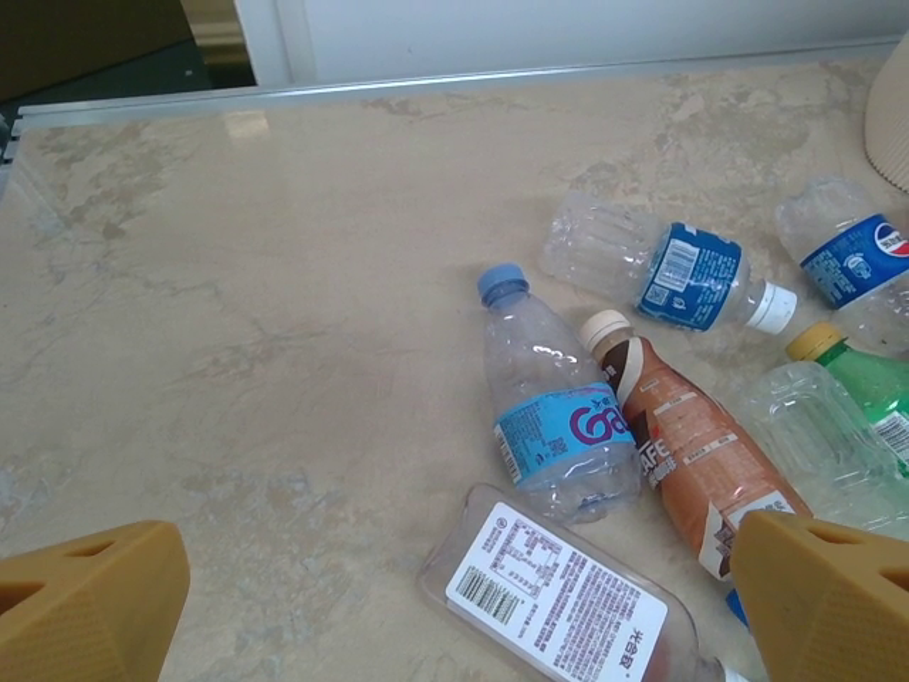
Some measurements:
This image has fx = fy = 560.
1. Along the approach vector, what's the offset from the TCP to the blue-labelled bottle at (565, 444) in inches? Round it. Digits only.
6
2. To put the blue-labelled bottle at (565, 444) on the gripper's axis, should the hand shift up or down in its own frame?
down
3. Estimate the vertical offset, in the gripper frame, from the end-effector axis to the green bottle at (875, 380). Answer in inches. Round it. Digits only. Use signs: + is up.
-3
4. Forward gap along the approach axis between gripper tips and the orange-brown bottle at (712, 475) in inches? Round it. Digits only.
6
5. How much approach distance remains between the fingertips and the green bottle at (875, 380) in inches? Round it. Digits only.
8
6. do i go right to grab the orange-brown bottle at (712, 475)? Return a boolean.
true
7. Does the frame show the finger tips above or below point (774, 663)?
above
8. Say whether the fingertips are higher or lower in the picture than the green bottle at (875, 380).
lower
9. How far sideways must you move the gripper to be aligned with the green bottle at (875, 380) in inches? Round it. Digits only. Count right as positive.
10
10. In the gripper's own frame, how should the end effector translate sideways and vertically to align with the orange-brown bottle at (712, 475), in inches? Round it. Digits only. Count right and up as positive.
[5, -4]
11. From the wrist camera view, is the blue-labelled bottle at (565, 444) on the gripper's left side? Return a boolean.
false
